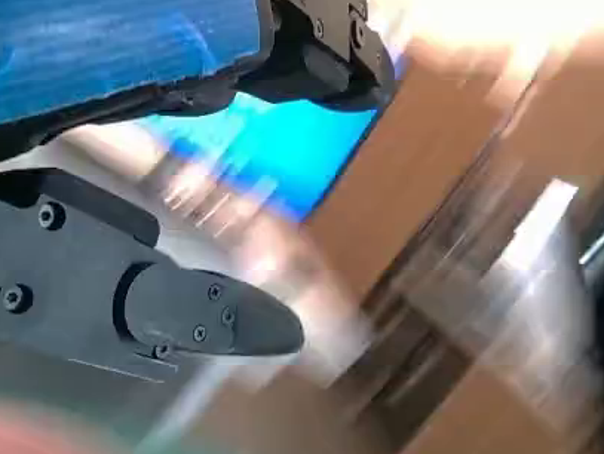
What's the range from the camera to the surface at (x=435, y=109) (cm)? approx. 303.8 centimetres
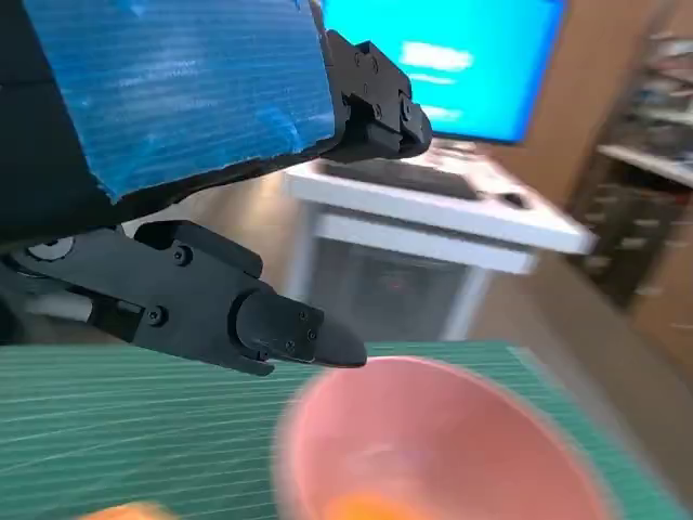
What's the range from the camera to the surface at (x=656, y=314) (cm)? approx. 212.8 centimetres
